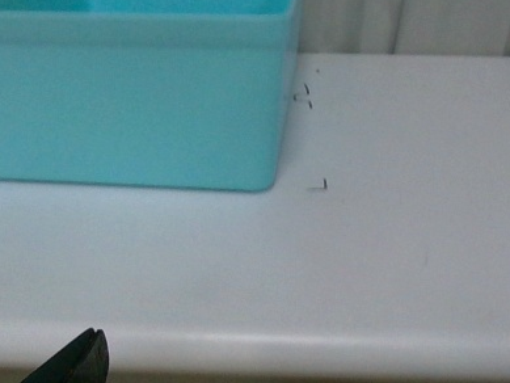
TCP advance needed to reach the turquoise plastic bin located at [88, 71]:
24.3 centimeters.
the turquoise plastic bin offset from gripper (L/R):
Left 11.4 centimeters.
